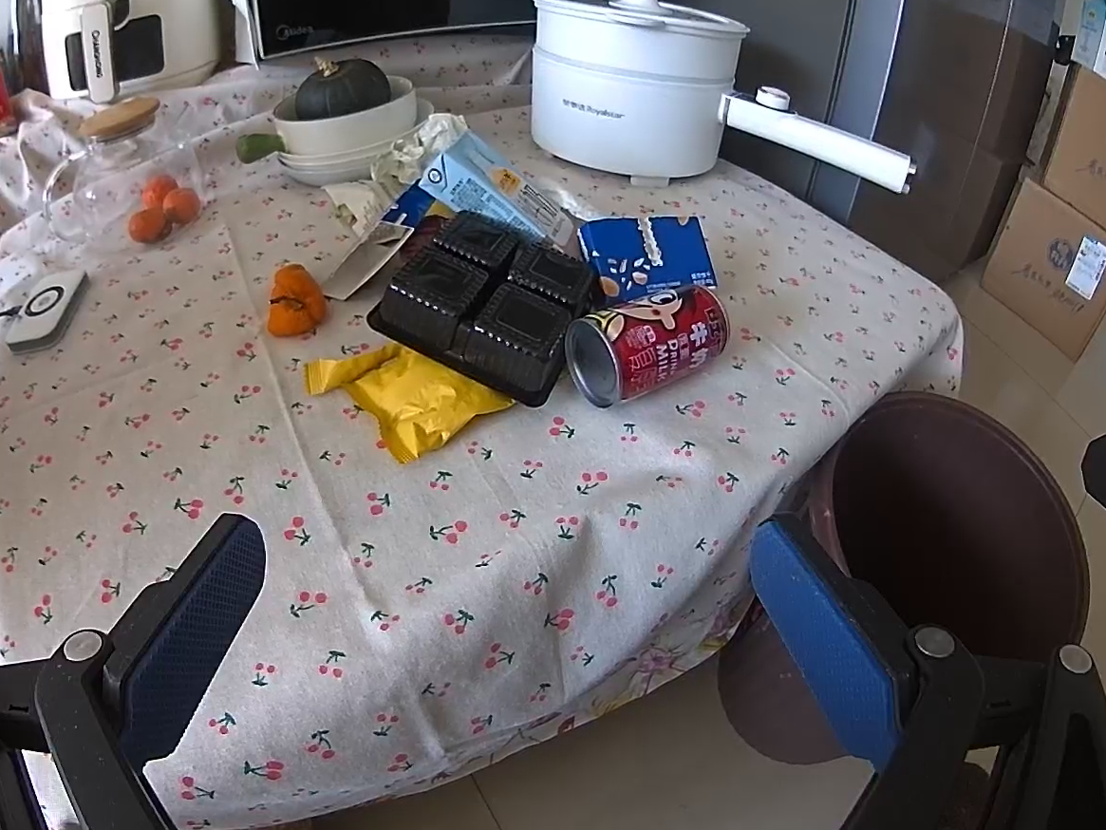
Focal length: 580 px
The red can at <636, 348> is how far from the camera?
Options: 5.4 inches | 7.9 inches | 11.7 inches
11.7 inches
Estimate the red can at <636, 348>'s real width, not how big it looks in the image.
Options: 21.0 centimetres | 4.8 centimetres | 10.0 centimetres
4.8 centimetres
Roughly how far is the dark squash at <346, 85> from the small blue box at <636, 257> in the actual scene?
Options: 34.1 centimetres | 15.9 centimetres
34.1 centimetres
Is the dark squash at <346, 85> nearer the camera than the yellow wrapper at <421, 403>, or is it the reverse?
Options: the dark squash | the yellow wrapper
the yellow wrapper
